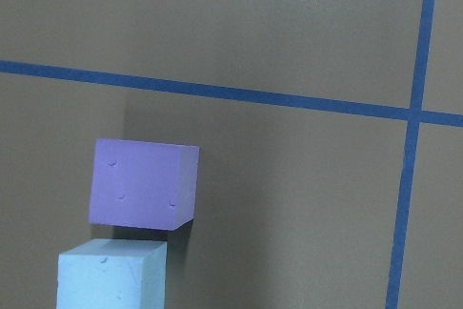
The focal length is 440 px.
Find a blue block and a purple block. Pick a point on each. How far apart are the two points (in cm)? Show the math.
Blue block: pixel (110, 292), depth ≈ 30.8 cm
Purple block: pixel (144, 180), depth ≈ 30.8 cm
Difference in the image plane ≈ 8.2 cm
Depth difference = 30.8 − 30.8 = 0.0 cm
Straight-line distance = √(difference in the image plane² + depth difference²) = √(8.2² + 0.0²) = 8.2 cm
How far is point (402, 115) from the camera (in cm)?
36.9
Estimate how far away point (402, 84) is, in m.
0.369
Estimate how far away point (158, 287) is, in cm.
34.9
